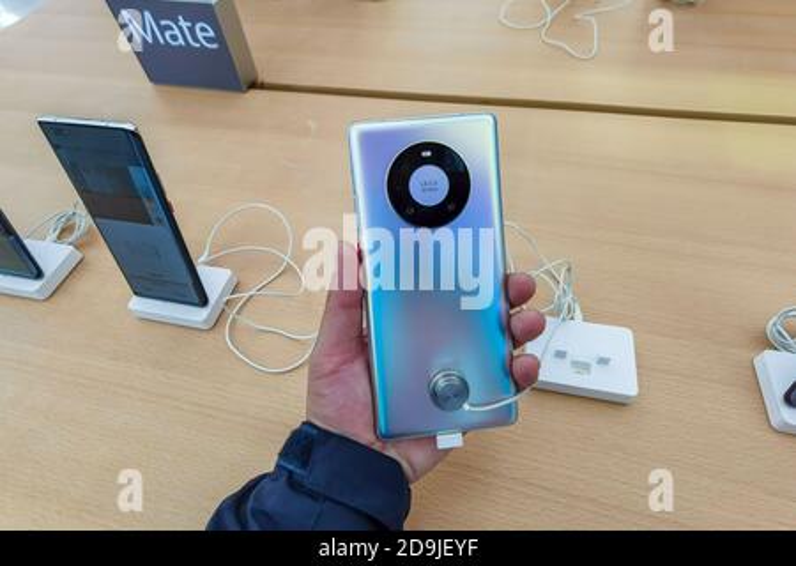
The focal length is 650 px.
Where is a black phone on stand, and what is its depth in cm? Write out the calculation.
Pixel: (128, 206)
Edge pixels: (73, 119), (191, 305)
Size in the image = √((191 − 73)² + (305 − 119)²) = 220 px
Actual size ≈ 13.4 cm
Depth = focal length × actual size ÷ size in the image = 650 × 13.4 ÷ 220 = 39.6 cm
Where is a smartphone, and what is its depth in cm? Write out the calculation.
Pixel: (434, 273)
Edge pixels: (423, 121), (444, 432)
Size in the image = √((444 − 423)² + (432 − 121)²) = 312 px
Actual size ≈ 17.7 cm
Depth = focal length × actual size ÷ size in the image = 650 × 17.7 ÷ 312 = 36.9 cm
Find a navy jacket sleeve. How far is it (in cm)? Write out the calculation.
Pixel: (321, 489)
Edge pixels: (221, 503), (405, 478)
Size in the image = √((405 − 221)² + (503 − 478)²) = 186 px
Actual size ≈ 10.2 cm
Depth = focal length × actual size ÷ size in the image = 650 × 10.2 ÷ 186 = 35.6 cm
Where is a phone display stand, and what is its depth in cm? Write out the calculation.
Pixel: (186, 312)
Edge pixels: (138, 317), (236, 283)
Size in the image = √((236 − 138)² + (317 − 283)²) = 104 px
Actual size ≈ 7.1 cm
Depth = focal length × actual size ÷ size in the image = 650 × 7.1 ÷ 104 = 44.4 cm
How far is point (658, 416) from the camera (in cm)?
39.0
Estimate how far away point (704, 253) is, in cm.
46.3
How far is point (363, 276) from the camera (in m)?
0.374
